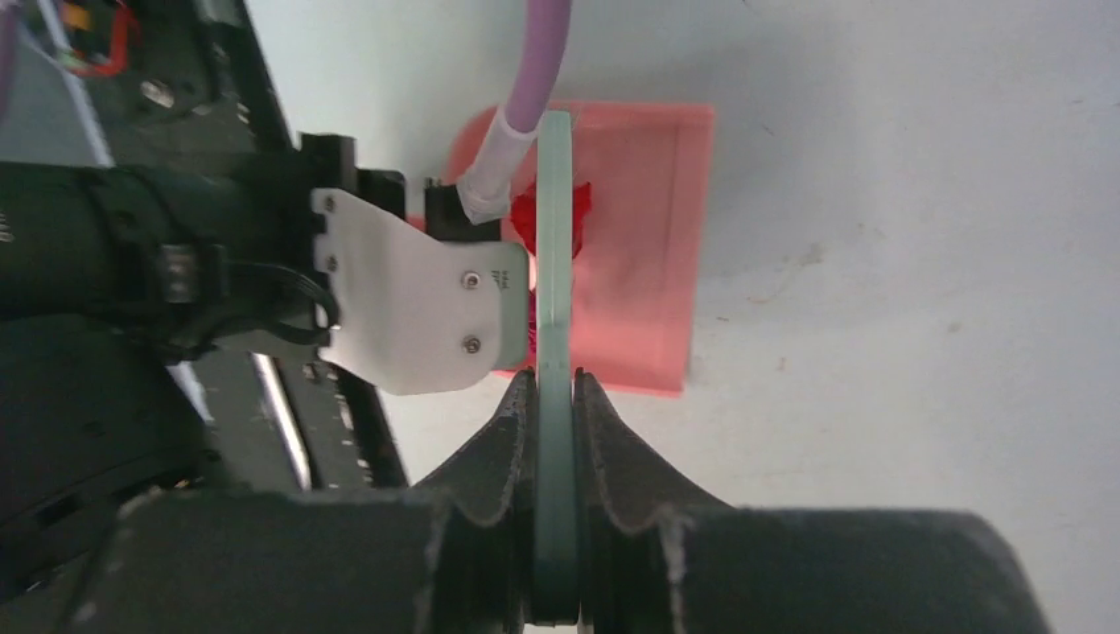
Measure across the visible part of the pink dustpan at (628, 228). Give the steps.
Real span: about 14.8 cm
Edge pixels: (625, 390), (632, 105)
Span in the image = sqrt((632 - 625)^2 + (390 - 105)^2) = 285 px
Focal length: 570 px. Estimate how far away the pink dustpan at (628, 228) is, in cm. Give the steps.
Distance = focal length * real span / span in the image = 570 * 14.8 / 285 = 29.6 cm
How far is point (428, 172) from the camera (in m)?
0.317
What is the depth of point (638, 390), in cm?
31.2
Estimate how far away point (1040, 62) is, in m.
0.228
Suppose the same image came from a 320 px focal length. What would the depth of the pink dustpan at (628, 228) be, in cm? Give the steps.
Distance = focal length * real span / span in the image = 320 * 14.8 / 285 = 16.6 cm
